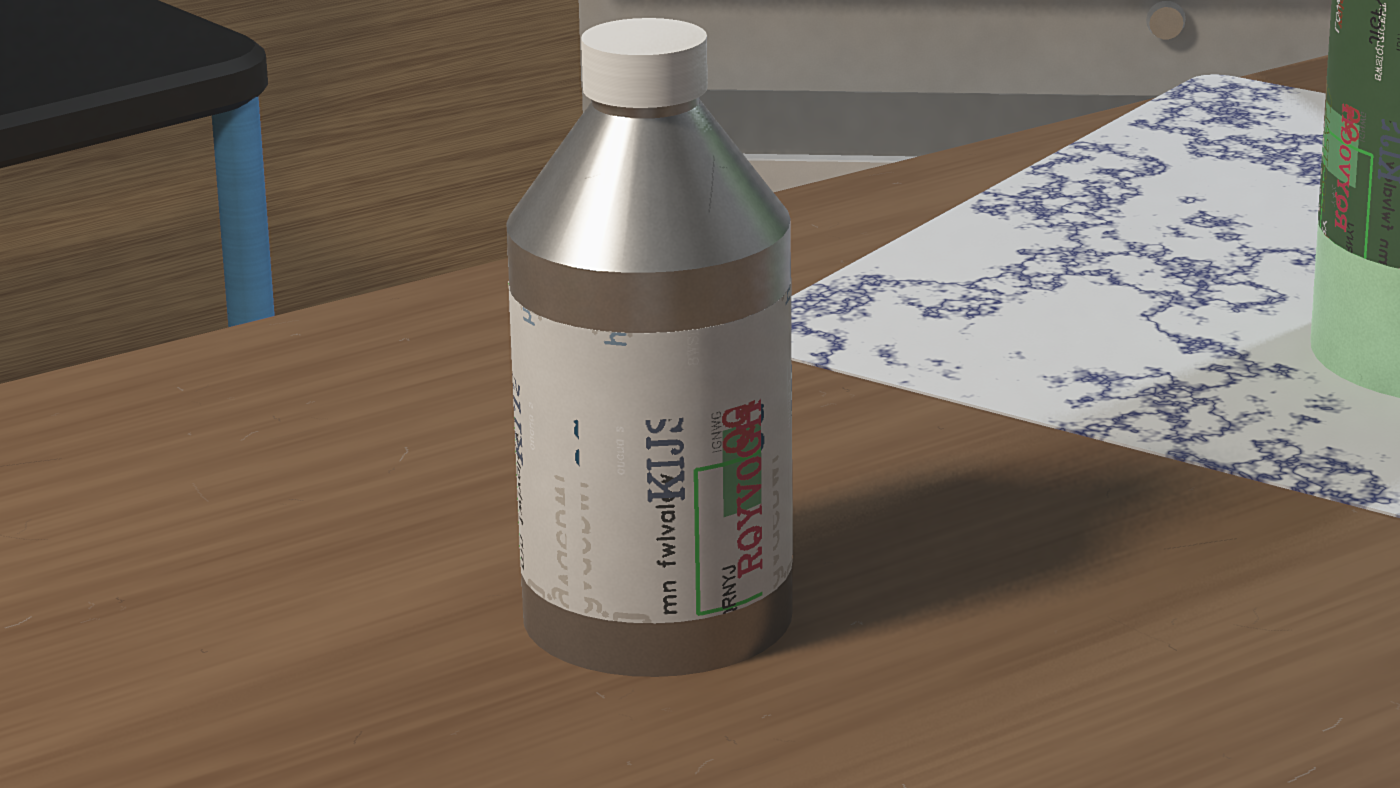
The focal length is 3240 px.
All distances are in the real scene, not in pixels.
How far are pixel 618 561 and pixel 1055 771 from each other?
0.389 feet

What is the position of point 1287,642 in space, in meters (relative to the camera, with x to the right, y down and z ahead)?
(0.148, 0.063, 0.816)

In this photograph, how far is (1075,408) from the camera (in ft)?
3.12

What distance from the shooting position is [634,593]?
2.612 feet

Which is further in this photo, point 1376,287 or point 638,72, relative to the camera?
point 1376,287

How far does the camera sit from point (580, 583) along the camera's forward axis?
0.80 m

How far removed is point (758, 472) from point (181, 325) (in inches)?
78.08

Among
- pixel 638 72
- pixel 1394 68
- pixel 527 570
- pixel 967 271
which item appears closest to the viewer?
pixel 638 72

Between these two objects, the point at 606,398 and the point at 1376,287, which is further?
the point at 1376,287

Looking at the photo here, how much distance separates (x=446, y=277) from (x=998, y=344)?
0.19m

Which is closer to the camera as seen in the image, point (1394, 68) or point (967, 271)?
point (1394, 68)

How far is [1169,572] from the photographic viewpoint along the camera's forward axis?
2.800 ft

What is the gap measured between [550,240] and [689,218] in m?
0.03

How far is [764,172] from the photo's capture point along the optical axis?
89.52 inches

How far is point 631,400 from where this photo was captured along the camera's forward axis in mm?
776

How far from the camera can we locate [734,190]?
0.78m

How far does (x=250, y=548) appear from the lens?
87.5 cm

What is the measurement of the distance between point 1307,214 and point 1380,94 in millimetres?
173

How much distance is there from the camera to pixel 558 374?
2.562 ft

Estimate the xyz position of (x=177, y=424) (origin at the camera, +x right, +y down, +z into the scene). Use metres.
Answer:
(-0.153, 0.009, 0.953)

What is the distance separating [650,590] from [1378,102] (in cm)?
27.8

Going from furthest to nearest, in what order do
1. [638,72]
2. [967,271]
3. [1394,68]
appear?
[967,271]
[1394,68]
[638,72]

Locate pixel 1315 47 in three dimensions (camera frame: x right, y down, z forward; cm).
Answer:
(44.2, -24.9, 232.7)
